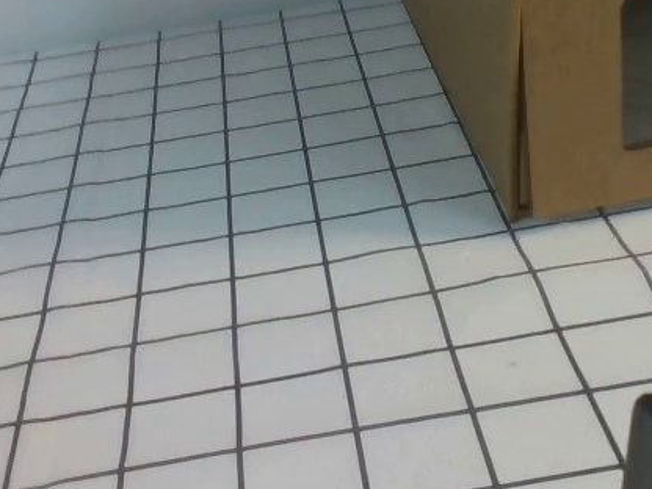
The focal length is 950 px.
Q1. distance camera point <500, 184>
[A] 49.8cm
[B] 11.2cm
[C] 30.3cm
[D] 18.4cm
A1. A

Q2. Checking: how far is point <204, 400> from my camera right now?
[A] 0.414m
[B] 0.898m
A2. A

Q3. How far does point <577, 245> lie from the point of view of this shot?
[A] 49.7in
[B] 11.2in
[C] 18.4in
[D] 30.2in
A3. C

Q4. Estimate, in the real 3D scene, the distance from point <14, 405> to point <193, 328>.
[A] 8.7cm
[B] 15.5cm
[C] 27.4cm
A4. A

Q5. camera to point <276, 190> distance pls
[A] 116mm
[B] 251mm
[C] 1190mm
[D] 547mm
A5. D

